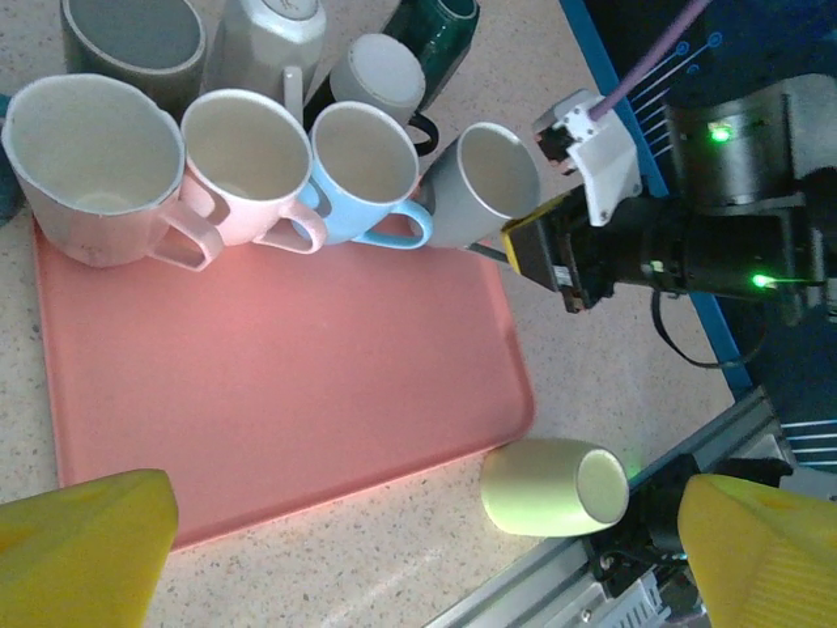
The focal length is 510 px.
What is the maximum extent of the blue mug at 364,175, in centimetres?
11.4cm

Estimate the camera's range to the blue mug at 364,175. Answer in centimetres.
38.3cm

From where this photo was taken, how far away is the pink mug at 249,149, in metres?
0.349m

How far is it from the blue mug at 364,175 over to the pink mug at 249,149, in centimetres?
8.4cm

